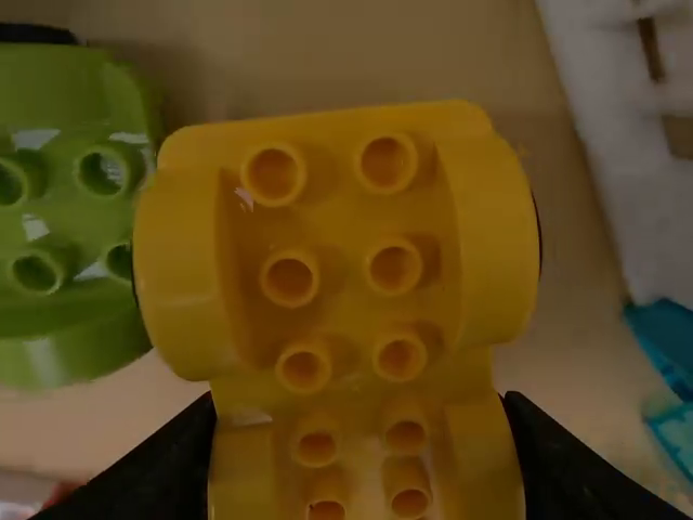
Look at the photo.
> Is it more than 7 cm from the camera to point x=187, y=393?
yep
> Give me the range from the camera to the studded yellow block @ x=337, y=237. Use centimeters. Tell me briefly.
The camera is separated from the studded yellow block @ x=337, y=237 by 6.7 cm.
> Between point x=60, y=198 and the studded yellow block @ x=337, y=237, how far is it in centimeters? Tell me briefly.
The 3D distance between the studded yellow block @ x=337, y=237 and point x=60, y=198 comes to 5.0 cm.
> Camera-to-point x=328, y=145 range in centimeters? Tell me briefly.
Seen from the camera, point x=328, y=145 lies at a depth of 6.5 cm.
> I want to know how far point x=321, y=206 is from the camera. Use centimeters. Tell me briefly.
Looking through the camera, point x=321, y=206 is about 6.6 cm away.
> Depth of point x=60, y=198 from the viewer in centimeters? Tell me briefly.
The camera sees point x=60, y=198 at a depth of 7.4 cm.
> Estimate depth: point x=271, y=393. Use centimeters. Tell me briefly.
The distance between the lens and point x=271, y=393 is 7.7 cm.
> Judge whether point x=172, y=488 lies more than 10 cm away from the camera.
nope
